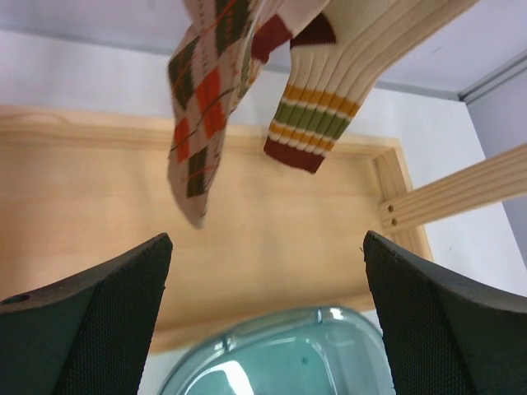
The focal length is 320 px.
- By how much should the gripper move forward to bring its tips level with the striped sock cuff seen at (317, 123), in millimetres?
- 188 millimetres
- Which way should the end effector shift to line up with the striped sock cuff seen at (317, 123), left or right?
- Right
